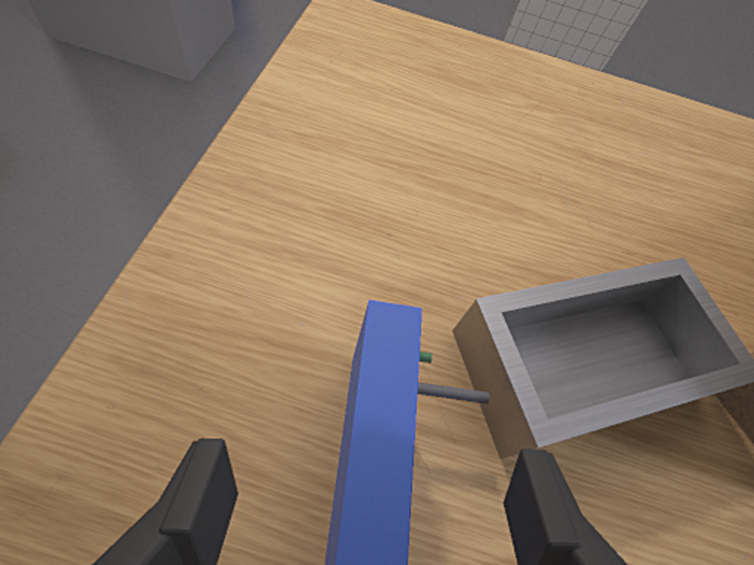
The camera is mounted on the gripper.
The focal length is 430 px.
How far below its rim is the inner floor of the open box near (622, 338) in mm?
30 millimetres
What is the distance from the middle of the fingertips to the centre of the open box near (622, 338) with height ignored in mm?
135 millimetres
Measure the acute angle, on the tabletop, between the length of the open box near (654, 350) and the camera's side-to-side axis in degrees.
16 deg
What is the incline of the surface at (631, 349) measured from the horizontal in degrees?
0 deg
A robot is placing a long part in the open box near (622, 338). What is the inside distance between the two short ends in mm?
104 millimetres
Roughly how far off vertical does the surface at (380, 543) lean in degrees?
90 deg
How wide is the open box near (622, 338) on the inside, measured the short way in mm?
48 millimetres
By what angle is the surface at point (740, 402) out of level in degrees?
90 deg
